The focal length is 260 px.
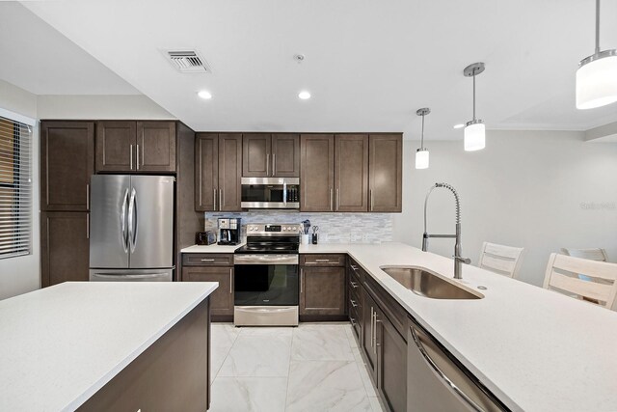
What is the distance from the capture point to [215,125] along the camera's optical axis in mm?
3174

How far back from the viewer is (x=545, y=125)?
3787 mm

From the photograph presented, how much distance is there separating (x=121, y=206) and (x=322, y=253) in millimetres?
2266

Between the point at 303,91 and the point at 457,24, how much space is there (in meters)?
1.19

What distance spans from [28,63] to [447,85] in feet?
12.1

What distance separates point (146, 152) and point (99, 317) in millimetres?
2378

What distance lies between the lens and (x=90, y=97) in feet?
9.62

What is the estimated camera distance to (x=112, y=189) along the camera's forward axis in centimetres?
278

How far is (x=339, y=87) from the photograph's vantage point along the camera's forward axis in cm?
217

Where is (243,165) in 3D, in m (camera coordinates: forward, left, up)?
(3.37, 0.85, 0.53)

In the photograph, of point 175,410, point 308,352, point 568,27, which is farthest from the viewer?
point 308,352

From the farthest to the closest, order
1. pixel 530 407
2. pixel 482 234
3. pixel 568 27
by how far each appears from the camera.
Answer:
pixel 482 234, pixel 568 27, pixel 530 407

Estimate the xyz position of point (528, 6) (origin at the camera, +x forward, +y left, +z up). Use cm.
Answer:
(128, -110, 99)

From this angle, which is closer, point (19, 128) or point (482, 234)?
point (19, 128)

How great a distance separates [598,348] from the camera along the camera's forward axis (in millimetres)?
857

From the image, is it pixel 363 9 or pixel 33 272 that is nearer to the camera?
pixel 363 9

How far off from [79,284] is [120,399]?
1024mm

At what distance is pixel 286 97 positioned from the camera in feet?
7.79

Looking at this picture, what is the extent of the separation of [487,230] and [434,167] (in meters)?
1.22

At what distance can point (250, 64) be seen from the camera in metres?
1.83

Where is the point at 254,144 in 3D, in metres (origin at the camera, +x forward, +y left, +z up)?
(3.37, 0.70, 0.81)

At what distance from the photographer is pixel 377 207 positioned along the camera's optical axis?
3.41m

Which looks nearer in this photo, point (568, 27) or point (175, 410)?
point (175, 410)
